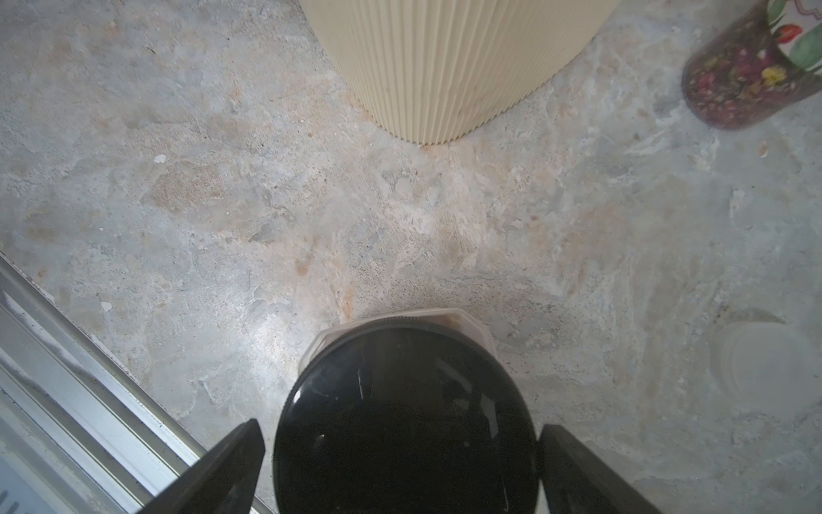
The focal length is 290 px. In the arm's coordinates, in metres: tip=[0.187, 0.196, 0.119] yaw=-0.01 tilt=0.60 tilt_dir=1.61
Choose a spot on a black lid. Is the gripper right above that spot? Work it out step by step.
Black lid: at (406, 429)
Spot straight below the gripper: (400, 437)
Gap right in the image ≈ 0.003 m
Gap up in the image ≈ 0.003 m
Image right, in the arm's axes = (cos(yaw), sin(yaw)) = (cos(-0.01), sin(-0.01)) = (1.000, -0.010)
Image up, in the arm's axes = (-sin(yaw), cos(yaw)) = (0.010, 1.000)
Move = gap right · image right + gap up · image up = 0.003 · (1.000, -0.010) + 0.003 · (0.010, 1.000) = (0.003, 0.003) m
Target = tip + move = (0.187, 0.196) + (0.003, 0.003) = (0.190, 0.199) m
Distance to move = √(0.003² + 0.003²) = 0.004 m
Lined up (within 0.02 m)? 0.004 < 0.02, so yes
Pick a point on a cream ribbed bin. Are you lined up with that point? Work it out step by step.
Cream ribbed bin: at (438, 63)
Spot straight below the gripper: (400, 437)
Gap right in the image ≈ 0.017 m
Gap up in the image ≈ 0.150 m
Image right, in the arm's axes = (cos(yaw), sin(yaw)) = (cos(-0.01), sin(-0.01)) = (1.000, -0.010)
Image up, in the arm's axes = (-sin(yaw), cos(yaw)) = (0.010, 1.000)
Move = gap right · image right + gap up · image up = 0.017 · (1.000, -0.010) + 0.150 · (0.010, 1.000) = (0.019, 0.150) m
Target = tip + move = (0.187, 0.196) + (0.019, 0.150) = (0.206, 0.346) m
Distance to move = √(0.019² + 0.150²) = 0.151 m
Lined up (within 0.02 m)? 0.151 ≥ 0.02, so no
